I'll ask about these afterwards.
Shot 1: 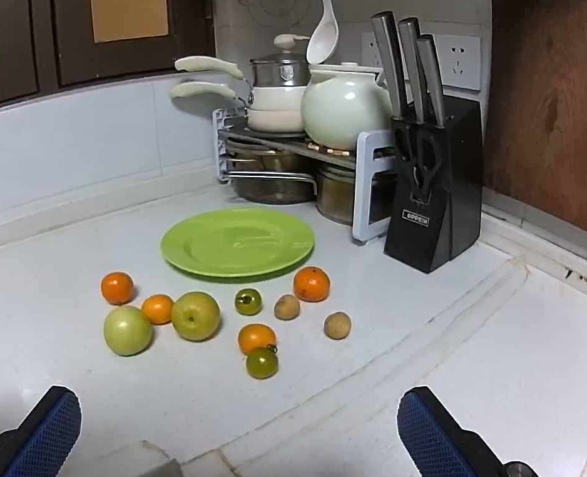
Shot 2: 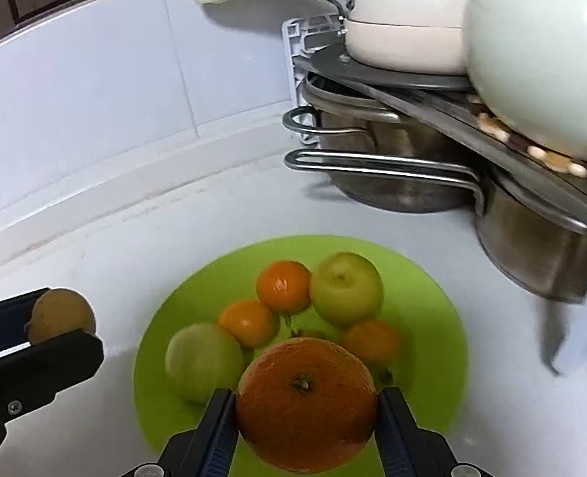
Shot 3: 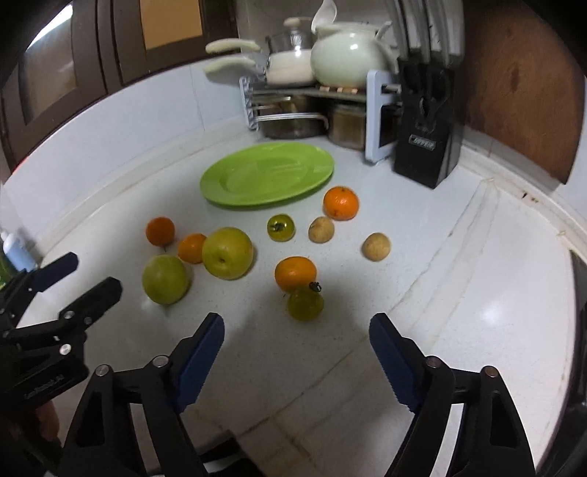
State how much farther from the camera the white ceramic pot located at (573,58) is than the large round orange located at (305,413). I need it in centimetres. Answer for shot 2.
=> around 4.7cm
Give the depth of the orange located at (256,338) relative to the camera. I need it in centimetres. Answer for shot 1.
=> around 34.9cm
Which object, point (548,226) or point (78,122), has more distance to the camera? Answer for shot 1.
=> point (78,122)
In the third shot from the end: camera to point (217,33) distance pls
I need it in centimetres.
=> around 78.3cm
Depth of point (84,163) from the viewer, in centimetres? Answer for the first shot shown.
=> around 65.2cm
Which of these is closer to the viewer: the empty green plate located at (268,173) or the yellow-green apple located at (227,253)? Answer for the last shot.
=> the yellow-green apple
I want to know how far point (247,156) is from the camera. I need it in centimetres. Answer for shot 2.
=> around 49.4cm
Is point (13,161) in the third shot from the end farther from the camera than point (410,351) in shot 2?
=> yep
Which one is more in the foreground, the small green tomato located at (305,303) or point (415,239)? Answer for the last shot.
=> the small green tomato located at (305,303)
